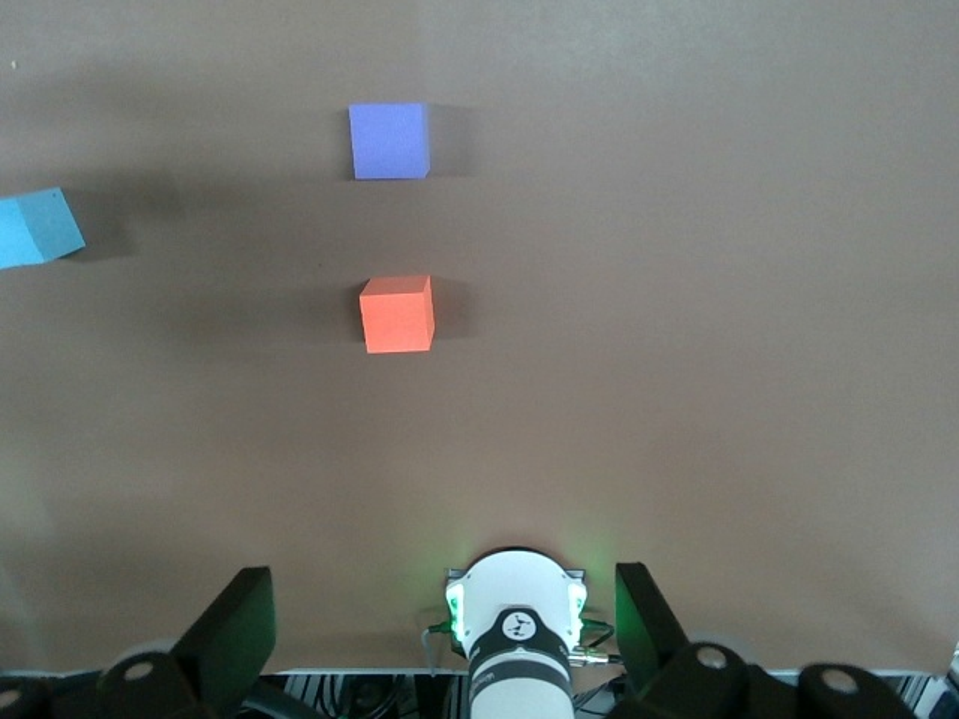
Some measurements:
If rows were numbered upward starting from the bottom edge, which of the purple block @ (388, 141) or the orange block @ (397, 315) would be in a lower-numbered row?
Answer:
the orange block
Answer true or false: in the wrist camera view, the gripper is to the right of the orange block @ (397, 315).
Answer:
true
